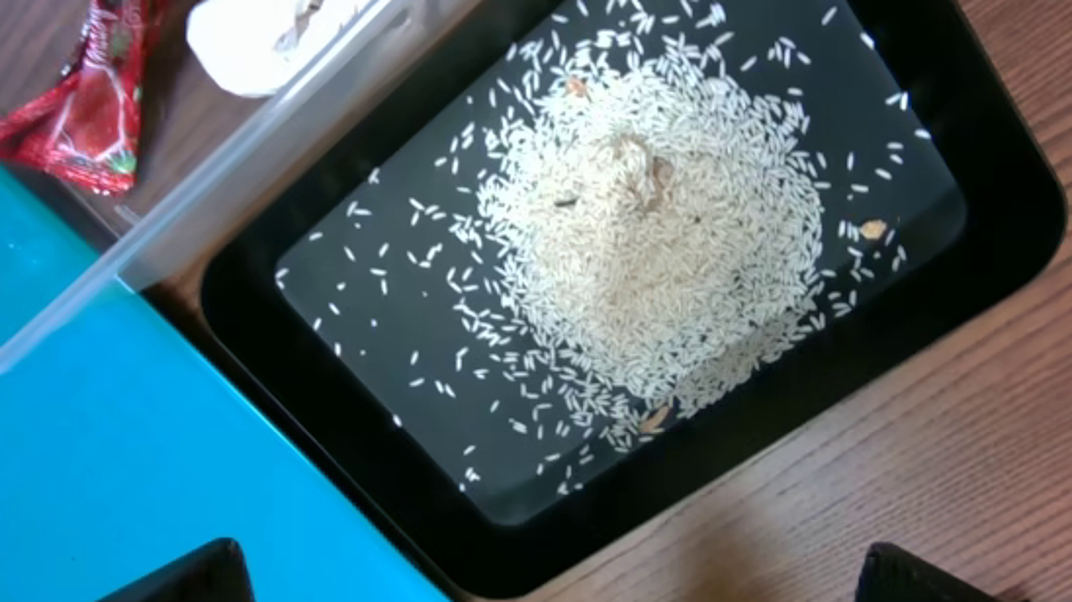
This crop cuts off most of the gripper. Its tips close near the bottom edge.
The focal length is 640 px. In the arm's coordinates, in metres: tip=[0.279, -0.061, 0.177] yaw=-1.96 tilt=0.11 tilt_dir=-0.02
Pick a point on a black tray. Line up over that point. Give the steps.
Black tray: at (1016, 192)
Spot straight below the gripper: (569, 286)
Gap right in the picture ≈ 0.159 m
Gap up in the picture ≈ 0.041 m
Picture right, in the arm's axes = (cos(yaw), sin(yaw)) = (cos(-1.96), sin(-1.96)) = (-0.379, -0.925)
Picture up, in the arm's axes = (-sin(yaw), cos(yaw)) = (0.925, -0.379)
Move = gap right × picture right + gap up × picture up = 0.159 × (-0.379, -0.925) + 0.041 × (0.925, -0.379) = (-0.022, -0.163) m
Goal = tip + move = (0.279, -0.061) + (-0.022, -0.163) = (0.257, -0.224) m
Distance to move = √((-0.022)² + (-0.163)²) = 0.164 m
Already lined up (within 0.02 m)? 0.164 ≥ 0.02, so no
